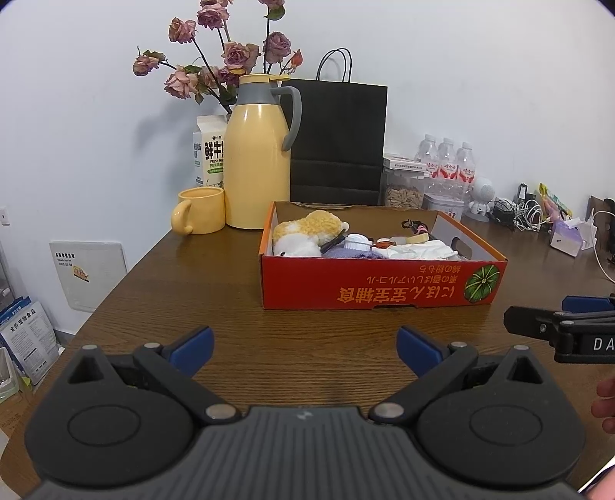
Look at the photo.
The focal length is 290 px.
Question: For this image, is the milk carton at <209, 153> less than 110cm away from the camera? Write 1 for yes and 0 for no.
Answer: 1

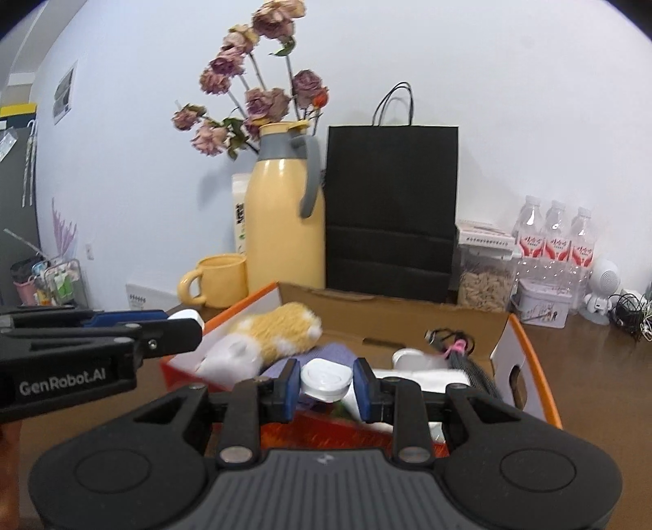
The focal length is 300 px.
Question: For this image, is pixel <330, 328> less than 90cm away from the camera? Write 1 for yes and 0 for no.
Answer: 1

